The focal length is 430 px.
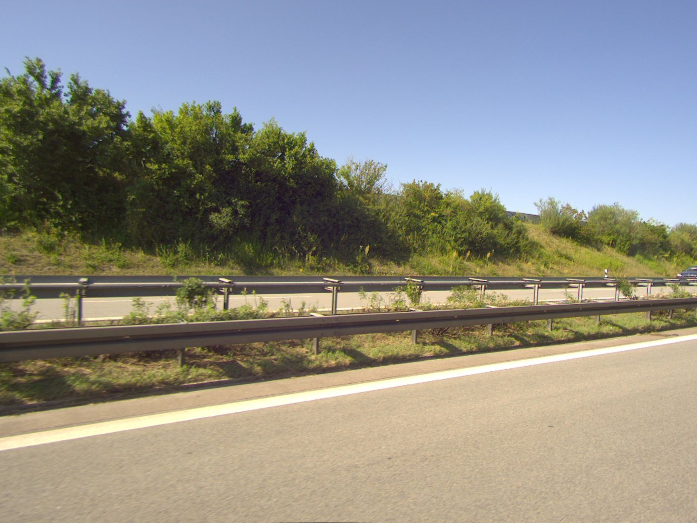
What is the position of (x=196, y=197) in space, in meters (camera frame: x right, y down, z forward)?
(-8.06, -3.25, 22.33)

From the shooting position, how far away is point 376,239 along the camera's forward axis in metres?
29.7

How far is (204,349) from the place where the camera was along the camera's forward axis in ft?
19.2

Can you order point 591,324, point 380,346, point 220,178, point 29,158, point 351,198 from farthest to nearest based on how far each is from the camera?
point 351,198 > point 220,178 > point 29,158 > point 591,324 > point 380,346

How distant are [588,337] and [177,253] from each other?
18.0 metres

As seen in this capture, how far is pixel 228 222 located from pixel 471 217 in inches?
834

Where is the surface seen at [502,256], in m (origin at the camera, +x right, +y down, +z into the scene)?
(13.07, -0.36, 37.26)

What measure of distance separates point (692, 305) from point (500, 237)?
2387cm

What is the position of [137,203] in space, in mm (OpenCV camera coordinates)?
(-10431, -2741, 20718)

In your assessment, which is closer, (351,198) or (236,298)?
(236,298)

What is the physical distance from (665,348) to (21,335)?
1060 cm

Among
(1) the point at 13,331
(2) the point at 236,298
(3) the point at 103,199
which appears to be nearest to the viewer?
(1) the point at 13,331

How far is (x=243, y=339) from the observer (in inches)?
216

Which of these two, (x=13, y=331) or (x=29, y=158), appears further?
(x=29, y=158)

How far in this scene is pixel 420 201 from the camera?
34.2m

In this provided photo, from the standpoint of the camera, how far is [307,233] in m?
25.5

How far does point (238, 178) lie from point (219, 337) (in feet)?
64.1

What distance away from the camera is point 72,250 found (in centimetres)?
1899

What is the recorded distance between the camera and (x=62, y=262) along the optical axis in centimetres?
1812

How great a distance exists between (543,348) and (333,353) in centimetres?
442

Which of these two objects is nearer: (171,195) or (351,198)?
(171,195)

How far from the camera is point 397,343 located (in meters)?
7.38

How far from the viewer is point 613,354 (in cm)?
795
